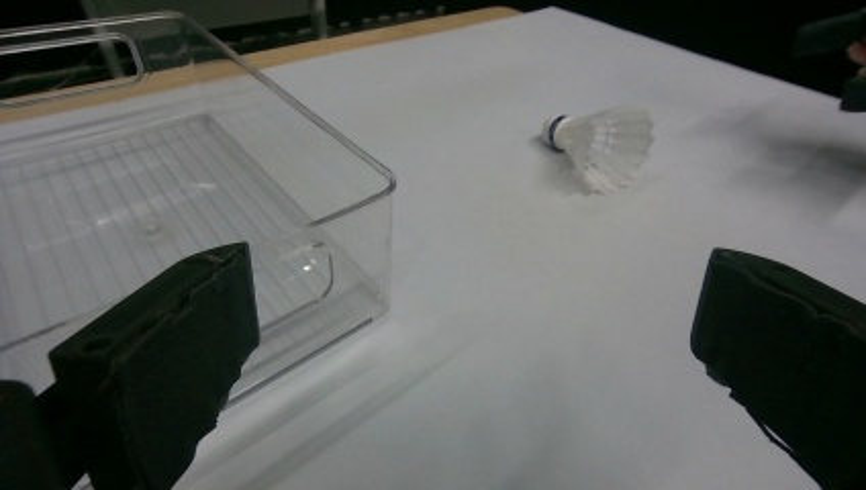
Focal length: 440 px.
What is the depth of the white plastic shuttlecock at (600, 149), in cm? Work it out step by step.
True span ~ 5.7 cm
Edge pixels: (594, 113), (607, 192)
Apparent span = sqrt((607 - 594)**2 + (192 - 113)**2) = 80 px
Distance = focal length * true span / apparent span = 440 * 5.7 / 80 = 31.4 cm
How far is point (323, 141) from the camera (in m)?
0.21
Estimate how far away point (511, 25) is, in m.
0.59
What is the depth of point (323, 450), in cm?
17.0
